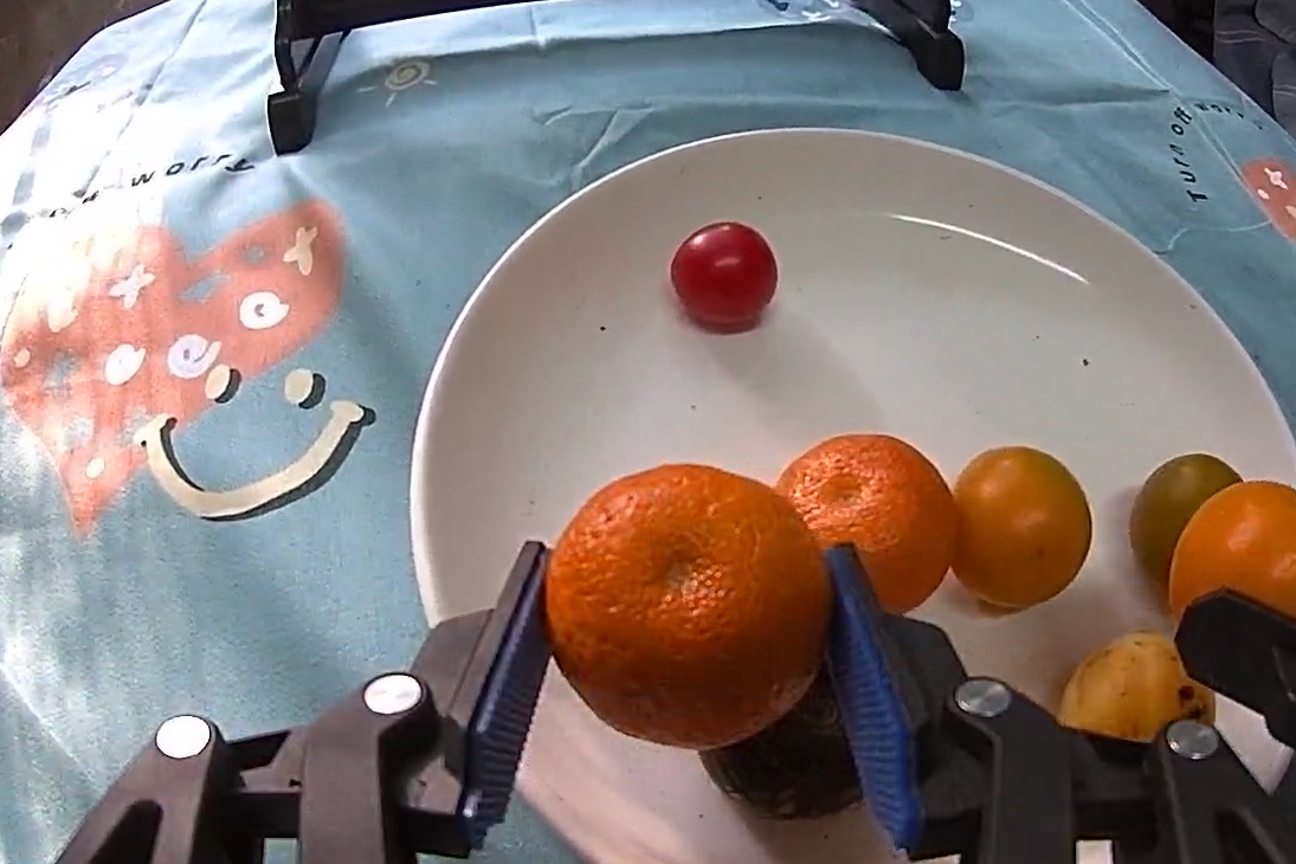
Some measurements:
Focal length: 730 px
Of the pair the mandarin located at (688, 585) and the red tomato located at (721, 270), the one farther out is the red tomato.
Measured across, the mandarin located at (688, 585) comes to 1.6 in.
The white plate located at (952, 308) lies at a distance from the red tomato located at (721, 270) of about 3.4 in.
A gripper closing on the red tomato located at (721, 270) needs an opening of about 1.2 in.
